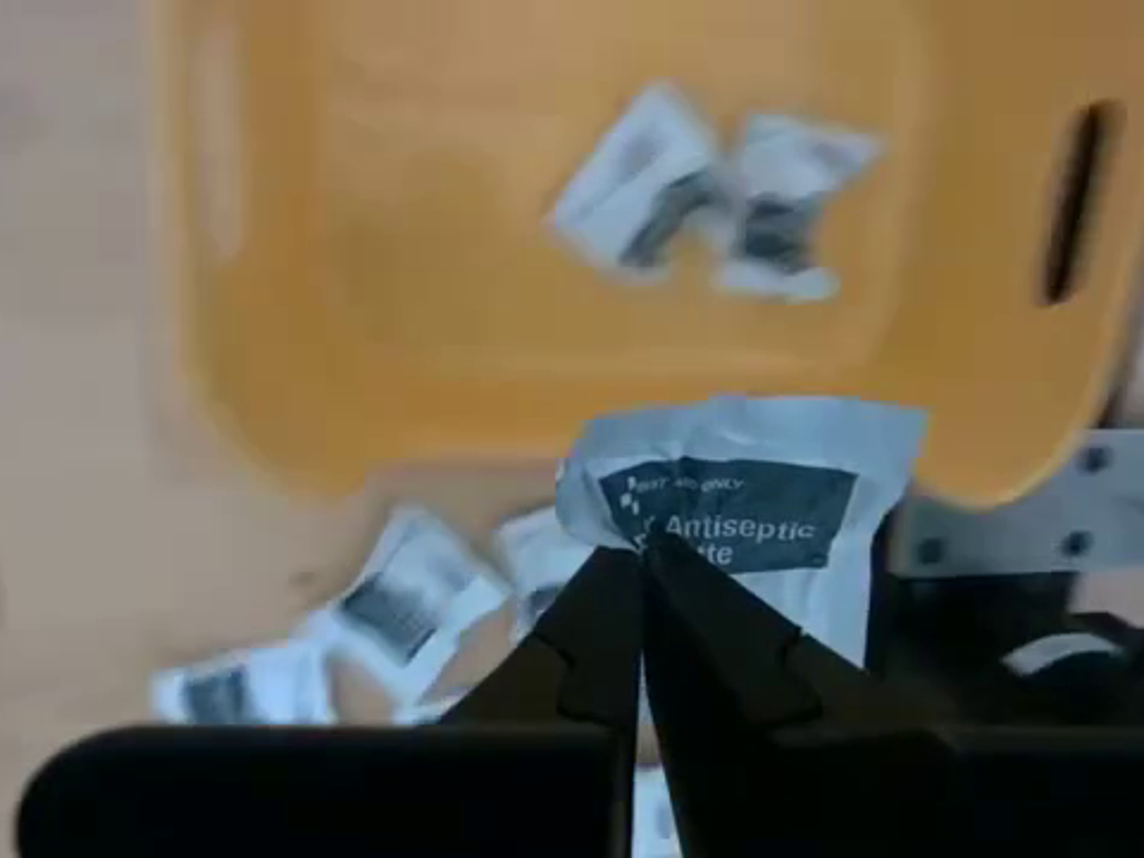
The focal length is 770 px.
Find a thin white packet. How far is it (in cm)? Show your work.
Location: (425, 592)
Endpoints: (360, 661), (461, 540)
Size in pixels = sqrt((461 - 360)**2 + (661 - 540)**2) = 158 px
True size ~ 5.5 cm
Distance from the camera = focal length * true size / size in pixels = 770 * 5.5 / 158 = 26.8 cm
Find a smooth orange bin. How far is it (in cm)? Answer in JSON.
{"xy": [408, 334], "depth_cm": 23.1}
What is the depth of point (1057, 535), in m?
0.265
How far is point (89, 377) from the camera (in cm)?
22.3
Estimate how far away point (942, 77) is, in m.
0.229
